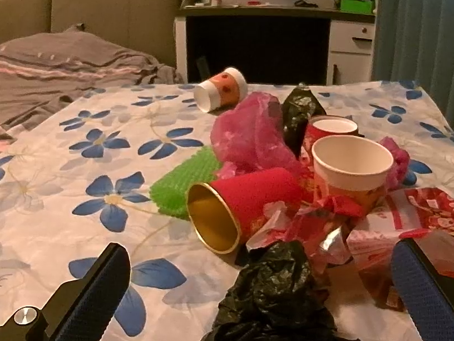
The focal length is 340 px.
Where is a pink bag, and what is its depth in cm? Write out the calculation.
Location: (247, 134)
Edge pixels: (212, 147), (282, 133)
Size in pixels = sqrt((282 - 212)^2 + (147 - 133)^2) = 71 px
Physical size: about 7.9 cm
Depth = focal length * physical size / size in pixels = 340 * 7.9 / 71 = 37.8 cm
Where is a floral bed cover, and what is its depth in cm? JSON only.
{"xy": [62, 199], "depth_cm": 35.5}
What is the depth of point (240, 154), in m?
0.36
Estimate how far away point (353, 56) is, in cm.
154.3
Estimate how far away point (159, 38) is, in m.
1.76
